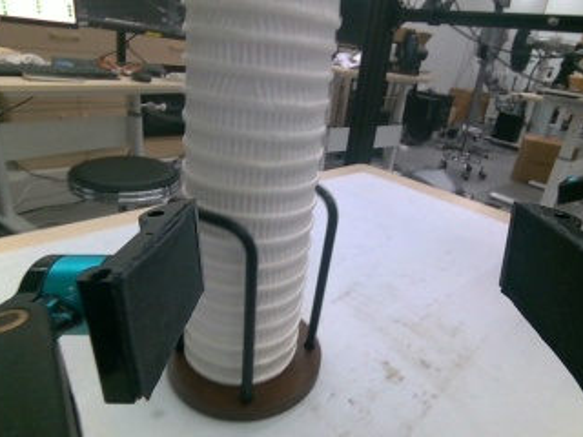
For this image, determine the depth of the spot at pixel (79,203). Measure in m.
That's 1.99 m.
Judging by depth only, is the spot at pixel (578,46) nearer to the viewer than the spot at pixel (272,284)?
no
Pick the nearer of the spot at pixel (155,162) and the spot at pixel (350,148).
The spot at pixel (155,162) is the nearer one.
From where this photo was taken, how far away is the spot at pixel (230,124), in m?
I'd estimate 0.19 m.
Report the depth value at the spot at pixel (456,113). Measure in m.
5.05 m or so.
